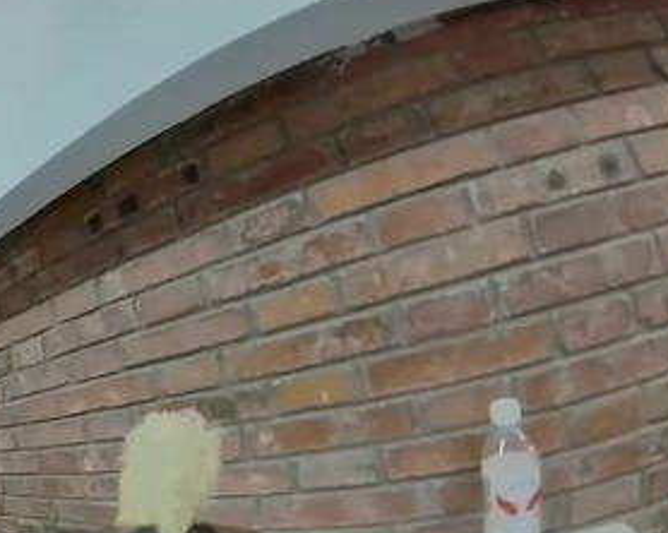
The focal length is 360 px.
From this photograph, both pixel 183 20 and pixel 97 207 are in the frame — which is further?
pixel 97 207

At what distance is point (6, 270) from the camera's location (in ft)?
1.767

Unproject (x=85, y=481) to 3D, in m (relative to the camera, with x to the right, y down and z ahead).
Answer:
(-0.438, 0.401, 0.483)

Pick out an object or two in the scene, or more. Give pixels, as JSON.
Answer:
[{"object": "brick wall", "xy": [546, 267]}]

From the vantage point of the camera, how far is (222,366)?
48.4 cm

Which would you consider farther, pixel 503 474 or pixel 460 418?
pixel 460 418

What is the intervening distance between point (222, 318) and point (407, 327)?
24.4 centimetres

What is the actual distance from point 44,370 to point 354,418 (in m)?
0.570

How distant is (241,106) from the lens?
51.4 cm

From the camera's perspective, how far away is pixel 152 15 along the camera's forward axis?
0.385 meters

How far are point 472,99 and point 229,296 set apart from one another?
411mm

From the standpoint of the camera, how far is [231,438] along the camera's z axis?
1.552ft

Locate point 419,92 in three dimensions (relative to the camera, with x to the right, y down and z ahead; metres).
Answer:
(0.119, -0.223, 0.496)

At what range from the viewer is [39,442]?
498 mm

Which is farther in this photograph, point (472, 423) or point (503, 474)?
point (472, 423)

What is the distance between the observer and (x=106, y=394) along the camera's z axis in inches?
19.52

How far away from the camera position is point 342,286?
48.3 centimetres

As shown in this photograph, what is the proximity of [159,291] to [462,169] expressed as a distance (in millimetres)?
443
